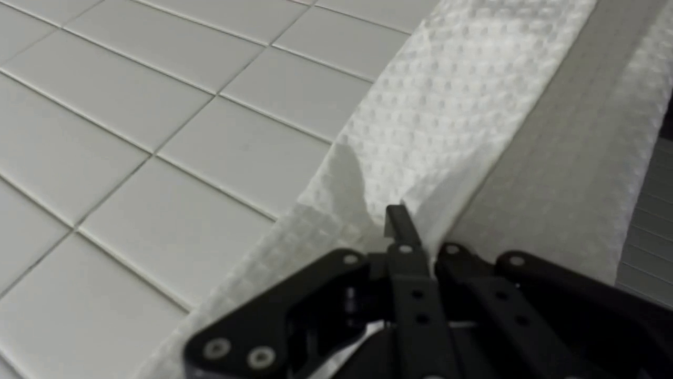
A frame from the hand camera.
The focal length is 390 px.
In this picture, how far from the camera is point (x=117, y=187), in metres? Roughly 0.291 m from the viewpoint.
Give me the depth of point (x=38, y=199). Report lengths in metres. I'd say 0.290 m.
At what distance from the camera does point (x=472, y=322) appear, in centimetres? 9.8 cm, roughly.
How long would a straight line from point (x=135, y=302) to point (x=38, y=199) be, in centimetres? ~12.7 cm
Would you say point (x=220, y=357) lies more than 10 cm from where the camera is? no
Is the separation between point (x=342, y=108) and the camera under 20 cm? no
